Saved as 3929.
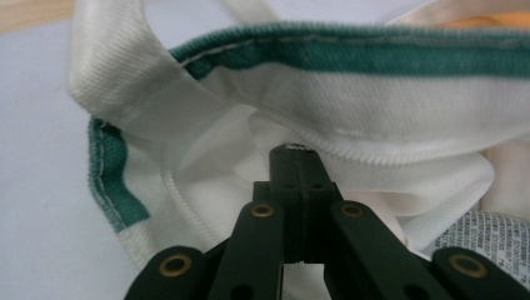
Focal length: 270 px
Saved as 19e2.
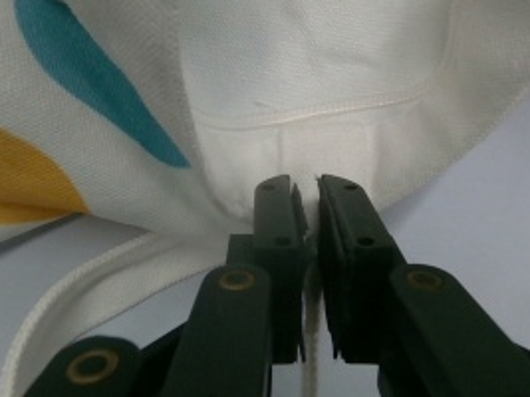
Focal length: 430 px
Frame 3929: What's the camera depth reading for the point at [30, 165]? 15.4 cm.
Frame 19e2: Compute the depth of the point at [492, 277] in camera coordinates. 16.3 cm.
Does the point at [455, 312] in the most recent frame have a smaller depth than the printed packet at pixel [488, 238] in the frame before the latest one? Yes.
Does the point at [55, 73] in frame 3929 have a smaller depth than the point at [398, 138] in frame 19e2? No.
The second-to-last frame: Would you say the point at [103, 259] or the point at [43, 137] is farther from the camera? The point at [43, 137].
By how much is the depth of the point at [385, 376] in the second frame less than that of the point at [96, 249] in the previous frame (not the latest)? 6.8 cm.
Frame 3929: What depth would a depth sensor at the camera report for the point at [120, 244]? 14.2 cm.
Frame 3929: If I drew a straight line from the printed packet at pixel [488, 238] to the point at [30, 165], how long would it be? 24.3 cm.
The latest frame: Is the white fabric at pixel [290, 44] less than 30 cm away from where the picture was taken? Yes.
